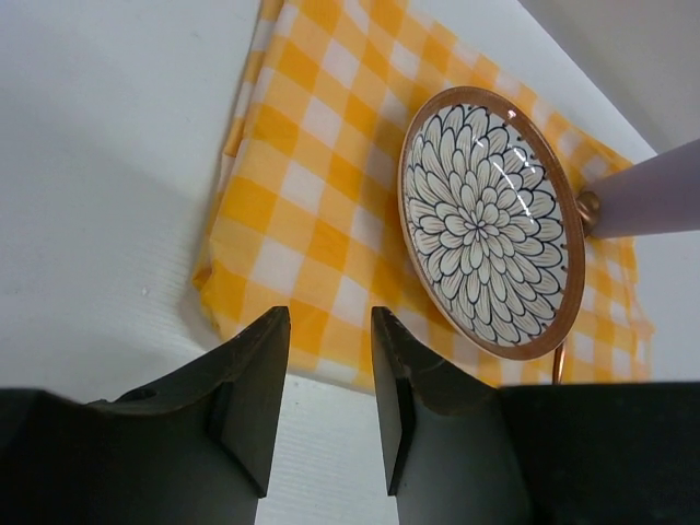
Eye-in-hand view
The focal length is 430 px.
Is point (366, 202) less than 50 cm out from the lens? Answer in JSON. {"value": true}
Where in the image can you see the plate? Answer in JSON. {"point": [487, 224]}
